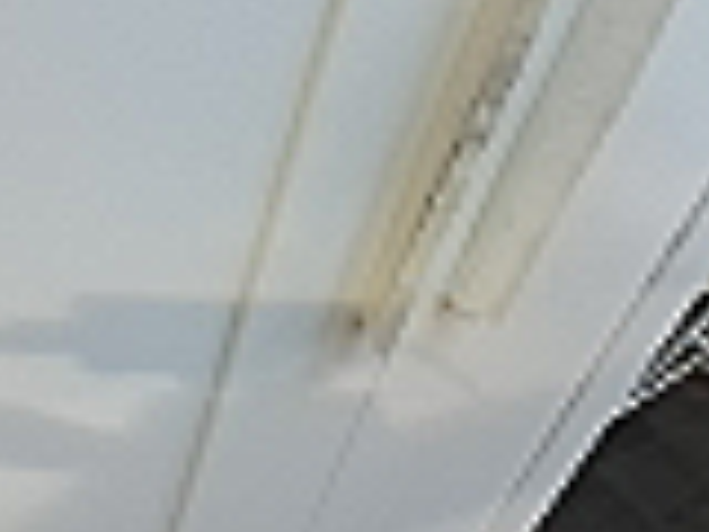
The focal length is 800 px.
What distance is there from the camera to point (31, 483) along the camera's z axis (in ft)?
1.089

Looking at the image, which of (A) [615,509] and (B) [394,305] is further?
(A) [615,509]

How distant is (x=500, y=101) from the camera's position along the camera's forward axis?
0.307m

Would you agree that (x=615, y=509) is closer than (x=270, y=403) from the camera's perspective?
No

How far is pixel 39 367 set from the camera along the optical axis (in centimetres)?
29.2

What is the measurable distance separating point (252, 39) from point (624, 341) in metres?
0.495

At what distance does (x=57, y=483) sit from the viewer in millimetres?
342

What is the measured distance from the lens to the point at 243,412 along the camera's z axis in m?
0.390

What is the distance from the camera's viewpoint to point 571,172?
1.224 ft

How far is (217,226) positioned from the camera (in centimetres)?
29.7

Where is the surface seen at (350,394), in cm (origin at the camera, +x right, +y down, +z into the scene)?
(-0.3, 7.2, 43.9)

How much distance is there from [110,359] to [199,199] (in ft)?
0.257

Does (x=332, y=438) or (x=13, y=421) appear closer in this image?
(x=13, y=421)

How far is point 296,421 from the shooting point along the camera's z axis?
42.6cm

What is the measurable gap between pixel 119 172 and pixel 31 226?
3.3 cm

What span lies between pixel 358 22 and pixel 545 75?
0.117 meters

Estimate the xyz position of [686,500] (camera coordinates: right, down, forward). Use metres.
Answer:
(0.739, 0.524, 1.757)

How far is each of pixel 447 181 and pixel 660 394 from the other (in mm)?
1949

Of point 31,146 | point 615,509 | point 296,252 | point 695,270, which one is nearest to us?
point 31,146

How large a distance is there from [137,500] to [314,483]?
130 mm

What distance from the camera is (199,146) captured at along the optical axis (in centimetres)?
27.0

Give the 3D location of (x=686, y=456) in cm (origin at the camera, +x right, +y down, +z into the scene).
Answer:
(79.1, 45.6, 189.0)

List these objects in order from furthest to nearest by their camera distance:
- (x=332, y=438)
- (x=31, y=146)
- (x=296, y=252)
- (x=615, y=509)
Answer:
(x=615, y=509), (x=332, y=438), (x=296, y=252), (x=31, y=146)
